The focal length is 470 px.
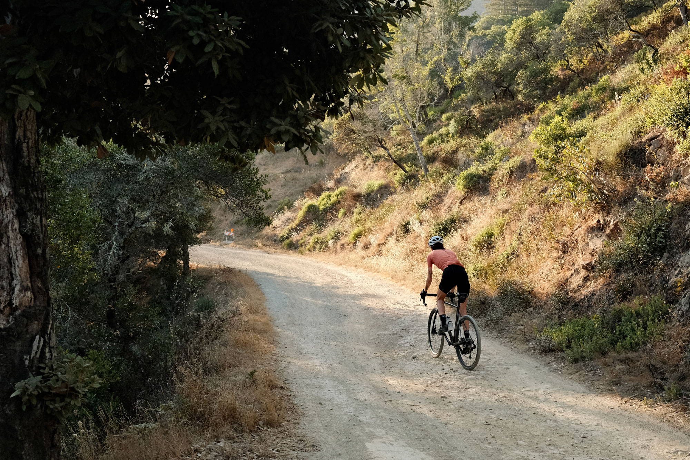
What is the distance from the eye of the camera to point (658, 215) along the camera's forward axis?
923 centimetres

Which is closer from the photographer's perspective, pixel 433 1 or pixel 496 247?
pixel 496 247

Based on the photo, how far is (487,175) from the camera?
18891 mm

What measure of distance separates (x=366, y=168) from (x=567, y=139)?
24.3m

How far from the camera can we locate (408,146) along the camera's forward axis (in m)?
31.5

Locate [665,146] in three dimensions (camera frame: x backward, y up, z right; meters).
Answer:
(-10.58, 1.88, 7.23)

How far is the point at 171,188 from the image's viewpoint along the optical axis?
15.6 metres

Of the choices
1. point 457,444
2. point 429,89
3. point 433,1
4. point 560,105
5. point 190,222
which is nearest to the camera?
point 457,444

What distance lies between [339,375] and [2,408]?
5840mm

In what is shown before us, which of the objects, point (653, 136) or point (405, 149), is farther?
point (405, 149)

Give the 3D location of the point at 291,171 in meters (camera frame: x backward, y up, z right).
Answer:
(-47.81, 5.95, -5.47)

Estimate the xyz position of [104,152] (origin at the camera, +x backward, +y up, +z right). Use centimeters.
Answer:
(-476, 79, -245)

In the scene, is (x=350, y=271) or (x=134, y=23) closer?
(x=134, y=23)

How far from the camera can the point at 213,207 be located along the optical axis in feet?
118

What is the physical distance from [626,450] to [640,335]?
279cm

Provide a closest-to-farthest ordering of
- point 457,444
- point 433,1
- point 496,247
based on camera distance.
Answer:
point 457,444 → point 496,247 → point 433,1

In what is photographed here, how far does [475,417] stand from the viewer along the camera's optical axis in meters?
6.57

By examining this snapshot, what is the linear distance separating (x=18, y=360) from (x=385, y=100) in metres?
24.3

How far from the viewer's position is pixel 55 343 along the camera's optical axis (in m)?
4.27

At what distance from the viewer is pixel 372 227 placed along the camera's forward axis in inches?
961

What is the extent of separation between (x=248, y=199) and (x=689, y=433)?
14.1 metres

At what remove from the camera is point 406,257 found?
17781 millimetres

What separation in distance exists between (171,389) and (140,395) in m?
1.73
